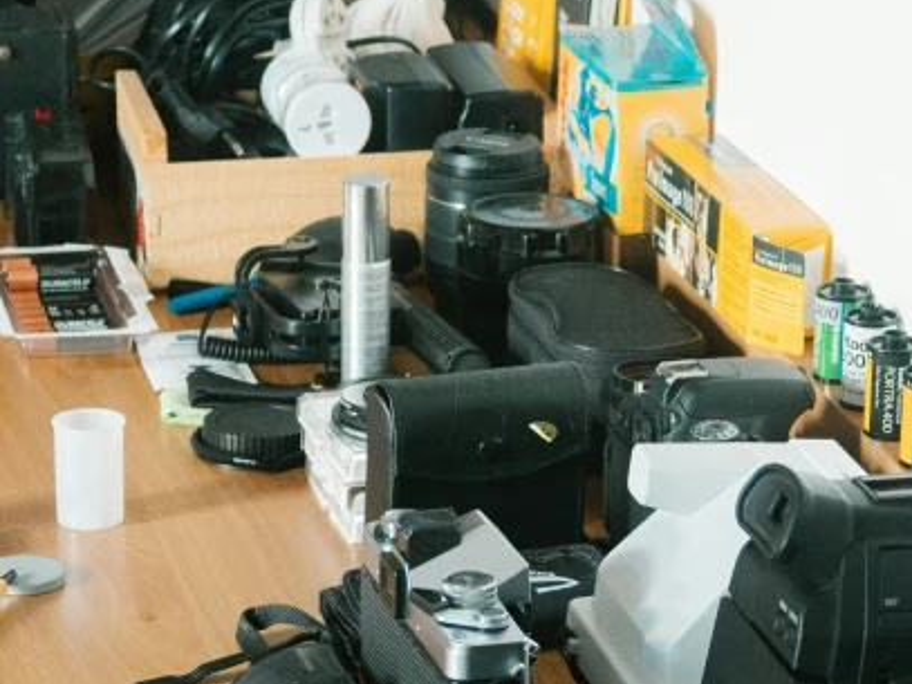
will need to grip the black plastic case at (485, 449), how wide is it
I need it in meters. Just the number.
0.11

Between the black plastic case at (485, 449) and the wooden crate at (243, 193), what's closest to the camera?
black plastic case

